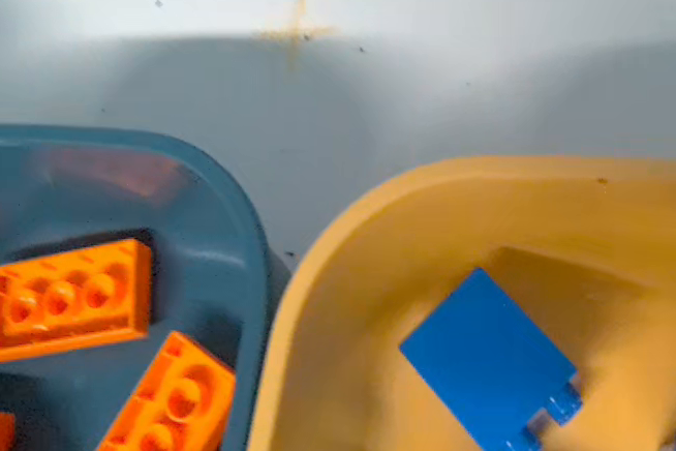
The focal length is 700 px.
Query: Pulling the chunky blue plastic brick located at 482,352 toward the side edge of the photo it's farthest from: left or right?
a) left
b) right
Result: a
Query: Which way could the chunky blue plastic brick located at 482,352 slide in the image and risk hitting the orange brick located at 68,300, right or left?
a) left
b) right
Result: a
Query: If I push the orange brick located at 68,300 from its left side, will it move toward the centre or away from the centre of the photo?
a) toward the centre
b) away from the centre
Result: a
